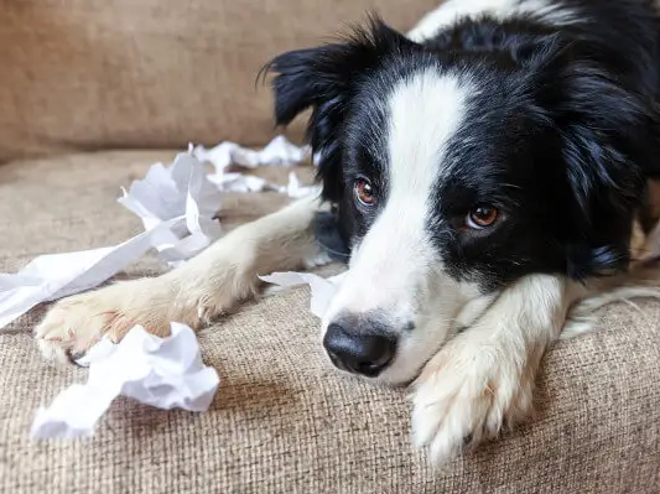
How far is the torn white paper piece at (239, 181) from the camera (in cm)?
83.4
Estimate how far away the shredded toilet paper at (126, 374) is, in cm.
50.0
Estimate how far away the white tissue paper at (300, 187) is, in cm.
81.0
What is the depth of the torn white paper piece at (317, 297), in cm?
60.6
